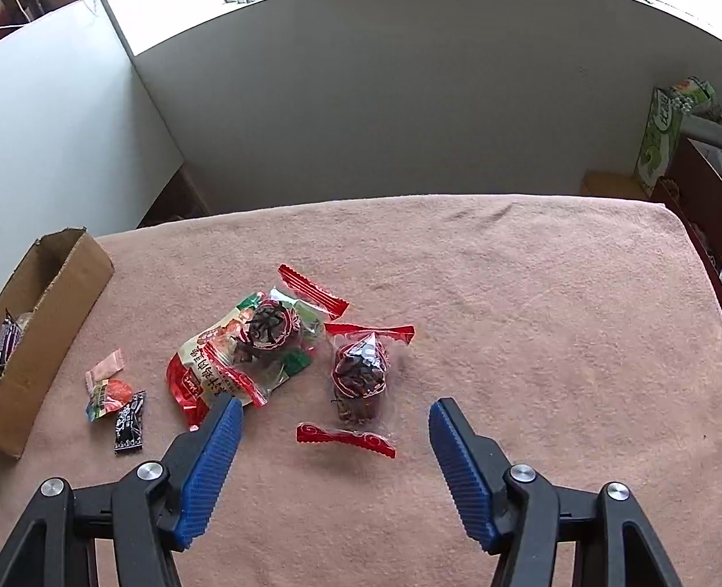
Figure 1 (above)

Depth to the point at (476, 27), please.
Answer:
around 48.6 cm
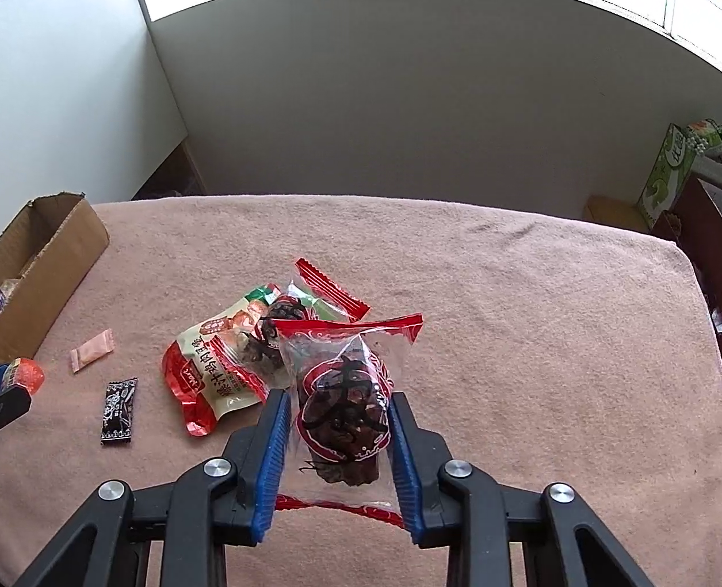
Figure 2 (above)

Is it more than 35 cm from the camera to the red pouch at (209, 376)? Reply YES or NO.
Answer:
NO
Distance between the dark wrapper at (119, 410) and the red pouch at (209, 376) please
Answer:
around 7.6 cm
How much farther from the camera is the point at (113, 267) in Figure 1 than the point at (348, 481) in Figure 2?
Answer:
24.1 cm
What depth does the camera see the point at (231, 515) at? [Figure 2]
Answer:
around 6.1 cm
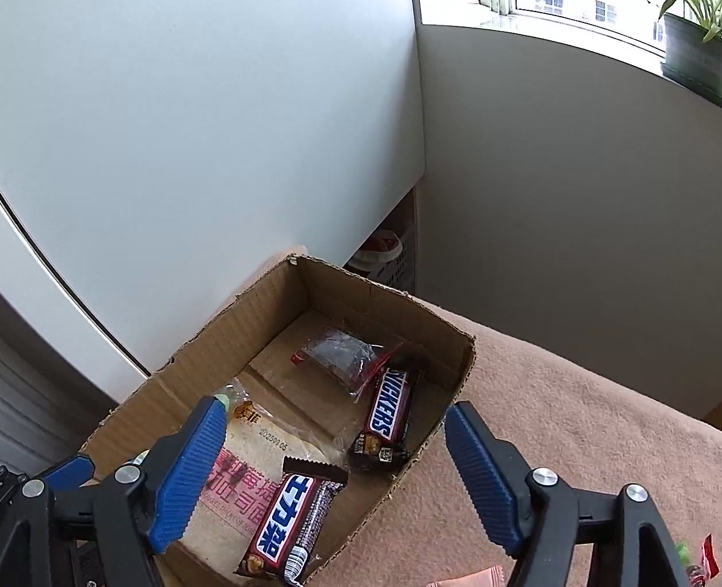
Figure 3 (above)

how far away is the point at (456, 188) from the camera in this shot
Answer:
around 69.7 cm
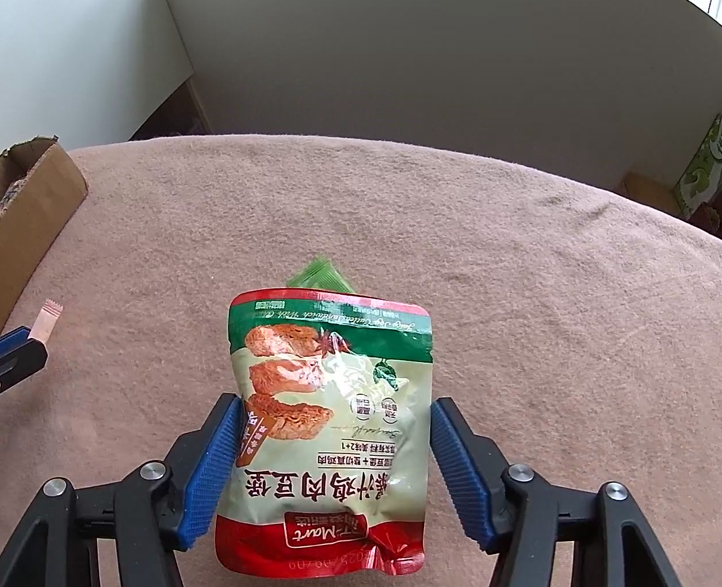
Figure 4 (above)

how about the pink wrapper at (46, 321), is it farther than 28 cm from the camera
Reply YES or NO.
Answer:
NO
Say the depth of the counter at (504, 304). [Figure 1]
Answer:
around 22.6 cm
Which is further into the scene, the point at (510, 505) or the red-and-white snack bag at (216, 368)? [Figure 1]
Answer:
the red-and-white snack bag at (216, 368)
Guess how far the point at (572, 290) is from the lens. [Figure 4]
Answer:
around 17.2 cm
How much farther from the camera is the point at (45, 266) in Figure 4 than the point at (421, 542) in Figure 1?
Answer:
5.7 cm
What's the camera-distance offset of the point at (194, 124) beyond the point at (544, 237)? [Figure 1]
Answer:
around 44.6 cm
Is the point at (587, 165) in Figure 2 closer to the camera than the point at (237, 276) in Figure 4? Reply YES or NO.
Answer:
NO
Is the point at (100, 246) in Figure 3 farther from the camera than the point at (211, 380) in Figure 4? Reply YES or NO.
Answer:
YES
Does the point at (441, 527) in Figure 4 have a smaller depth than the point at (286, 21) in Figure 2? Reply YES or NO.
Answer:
YES
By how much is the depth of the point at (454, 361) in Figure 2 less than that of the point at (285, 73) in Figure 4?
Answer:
39.9 cm
